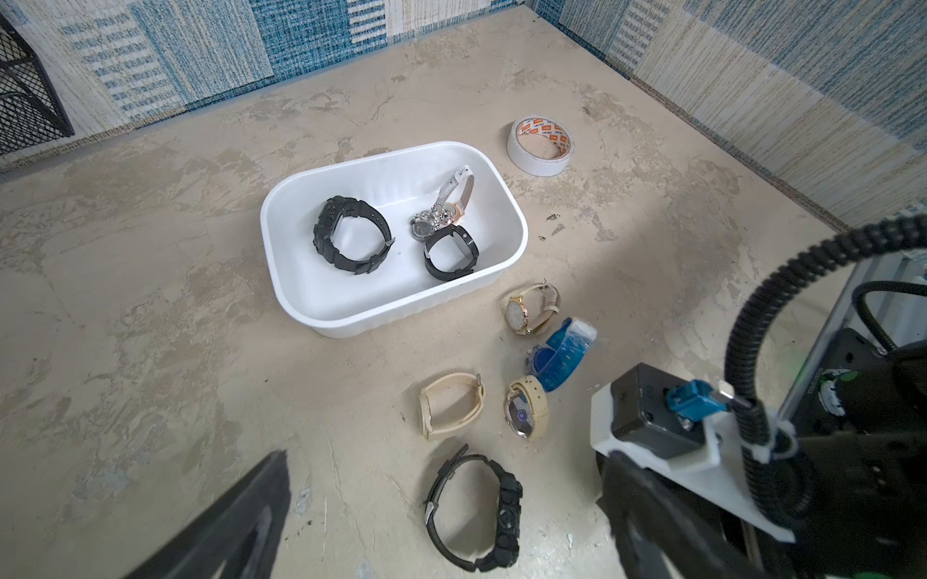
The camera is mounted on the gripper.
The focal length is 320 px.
Please say whether the black-strapped watch seen at <339, 208> lies to the right of the robot's hand. Format: JSON -> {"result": false}
how far r the fingers from the white storage box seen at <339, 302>
(in cm) Format: JSON -> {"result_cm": 26.4}
How far back from the lens is the black watch seen at <465, 242> in cm? Format: JSON -> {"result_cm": 35.7}
Is the gripper's aim off the black watch seen at <465, 242> by no more than 1.8 cm? Format: JSON -> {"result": false}
How far away along the pointing direction is the black-strapped watch seen at <339, 208> from the gripper fingertips in cm? Format: JSON -> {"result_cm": 26.7}
